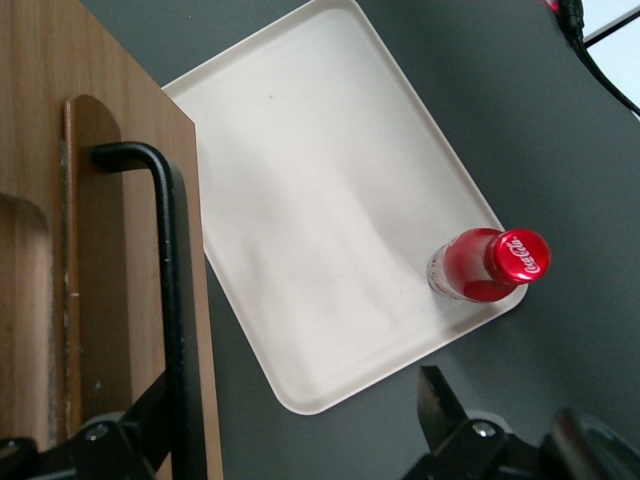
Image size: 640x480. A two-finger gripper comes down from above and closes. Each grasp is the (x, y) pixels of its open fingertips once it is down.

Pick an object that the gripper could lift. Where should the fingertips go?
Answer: [[474, 225], [507, 300]]

